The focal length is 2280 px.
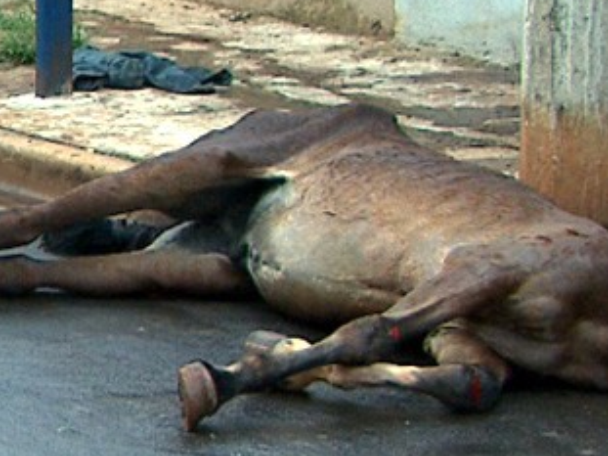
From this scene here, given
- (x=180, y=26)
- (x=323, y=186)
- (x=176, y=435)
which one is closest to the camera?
(x=176, y=435)

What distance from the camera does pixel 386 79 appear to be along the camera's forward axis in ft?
36.2

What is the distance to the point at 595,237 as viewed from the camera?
20.1 ft

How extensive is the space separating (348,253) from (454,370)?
0.77m

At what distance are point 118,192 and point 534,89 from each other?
5.20 ft

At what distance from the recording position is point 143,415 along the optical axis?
598 cm

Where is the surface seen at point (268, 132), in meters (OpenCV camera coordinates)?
(-0.11, -0.30, 7.23)

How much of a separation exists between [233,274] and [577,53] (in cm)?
149

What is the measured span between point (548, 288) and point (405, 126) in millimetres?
3829

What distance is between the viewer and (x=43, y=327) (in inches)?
271

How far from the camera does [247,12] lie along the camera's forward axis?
13.0m

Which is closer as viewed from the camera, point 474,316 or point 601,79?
point 474,316

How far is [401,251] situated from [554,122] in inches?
60.5

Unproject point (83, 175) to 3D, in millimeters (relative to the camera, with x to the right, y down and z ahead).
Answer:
(-870, -208, 9013)

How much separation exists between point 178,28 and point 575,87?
504 centimetres

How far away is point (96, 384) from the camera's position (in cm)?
630

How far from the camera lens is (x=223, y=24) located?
12.7 metres

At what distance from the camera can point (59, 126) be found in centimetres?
979

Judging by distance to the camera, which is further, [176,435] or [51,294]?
[51,294]

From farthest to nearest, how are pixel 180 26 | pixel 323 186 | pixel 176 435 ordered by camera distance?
pixel 180 26 → pixel 323 186 → pixel 176 435

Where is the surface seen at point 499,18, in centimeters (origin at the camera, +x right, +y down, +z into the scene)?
(98, -105, 1139)

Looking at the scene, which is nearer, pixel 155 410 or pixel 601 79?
pixel 155 410

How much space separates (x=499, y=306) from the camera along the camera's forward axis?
237 inches
